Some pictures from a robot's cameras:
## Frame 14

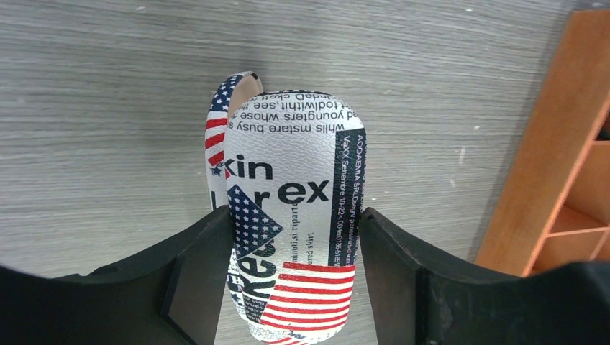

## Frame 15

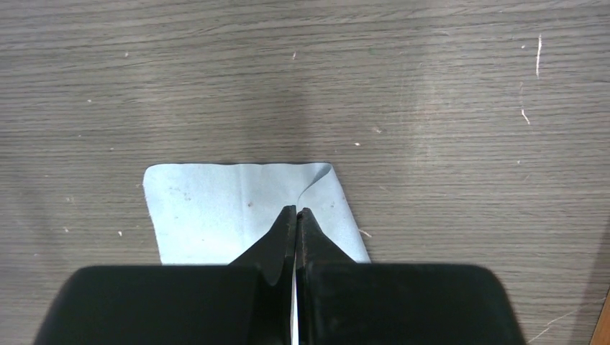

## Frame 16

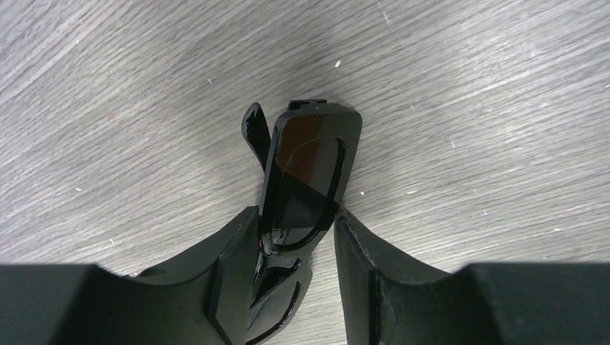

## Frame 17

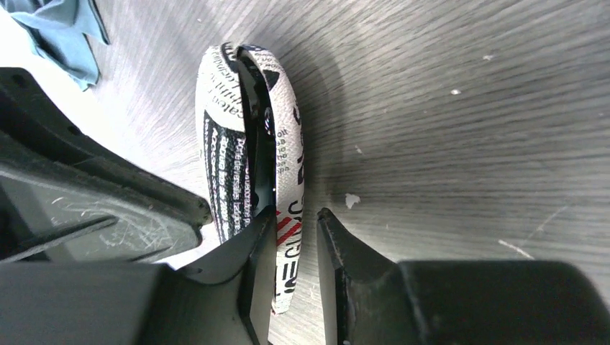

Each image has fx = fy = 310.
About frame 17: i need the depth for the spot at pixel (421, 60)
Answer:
0.090 m
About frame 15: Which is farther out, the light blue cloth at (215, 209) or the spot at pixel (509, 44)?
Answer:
the light blue cloth at (215, 209)
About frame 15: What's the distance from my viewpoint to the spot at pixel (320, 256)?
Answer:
0.086 m
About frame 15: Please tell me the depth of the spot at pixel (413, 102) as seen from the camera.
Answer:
0.144 m
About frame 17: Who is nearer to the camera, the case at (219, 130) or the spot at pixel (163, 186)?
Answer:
the case at (219, 130)
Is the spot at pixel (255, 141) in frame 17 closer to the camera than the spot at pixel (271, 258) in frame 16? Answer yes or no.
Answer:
yes
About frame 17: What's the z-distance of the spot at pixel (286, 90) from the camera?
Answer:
0.107 m
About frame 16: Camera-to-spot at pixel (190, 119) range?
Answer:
0.139 m
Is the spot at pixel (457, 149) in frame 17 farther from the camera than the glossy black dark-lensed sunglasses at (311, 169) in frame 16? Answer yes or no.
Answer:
no
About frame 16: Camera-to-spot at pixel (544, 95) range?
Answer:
0.112 m
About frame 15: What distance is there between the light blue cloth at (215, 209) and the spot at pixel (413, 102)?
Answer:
0.116 m
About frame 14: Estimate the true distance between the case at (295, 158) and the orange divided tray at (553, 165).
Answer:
0.243 m
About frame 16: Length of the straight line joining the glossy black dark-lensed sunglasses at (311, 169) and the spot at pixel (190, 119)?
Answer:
0.061 m
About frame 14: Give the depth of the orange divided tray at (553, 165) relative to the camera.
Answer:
0.249 m
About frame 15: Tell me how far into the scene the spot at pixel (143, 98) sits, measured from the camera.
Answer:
0.153 m
